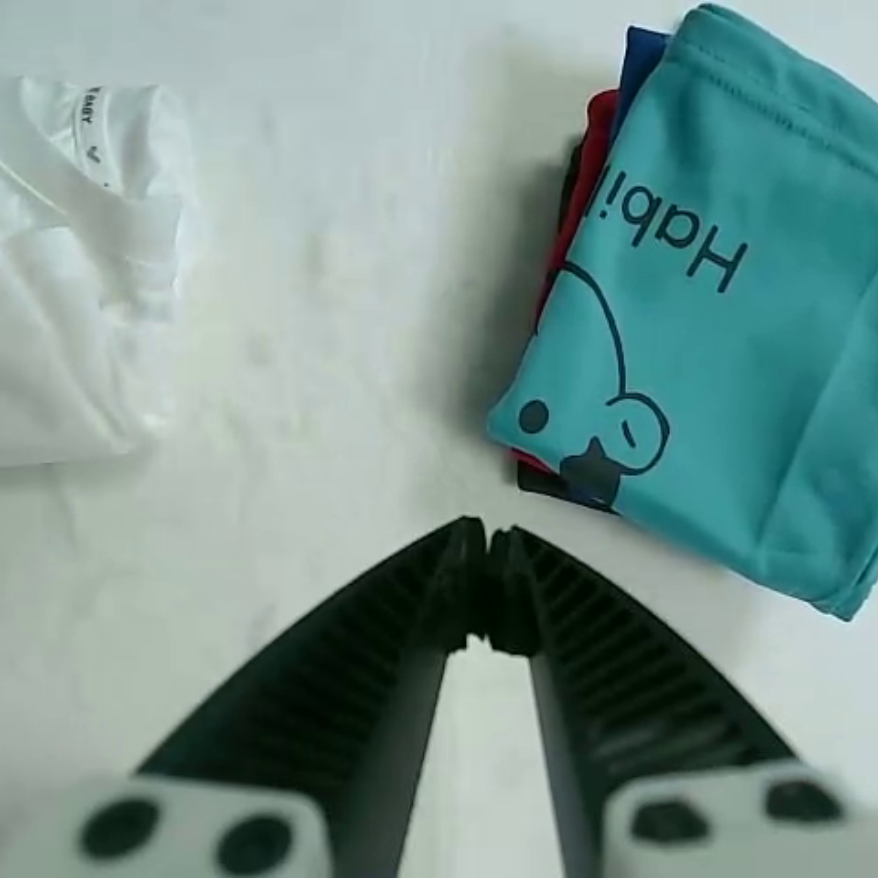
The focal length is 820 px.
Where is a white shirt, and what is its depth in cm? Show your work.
Pixel: (37, 275)
Endpoints: (64, 85), (64, 461)
Size in pixels = 461 − 85 = 376 px
Actual size ≈ 13.7 cm
Depth = focal length × actual size ÷ size in pixels = 820 × 13.7 ÷ 376 = 29.9 cm
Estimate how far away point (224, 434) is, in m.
0.302
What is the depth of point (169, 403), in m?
0.299
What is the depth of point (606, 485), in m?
0.282
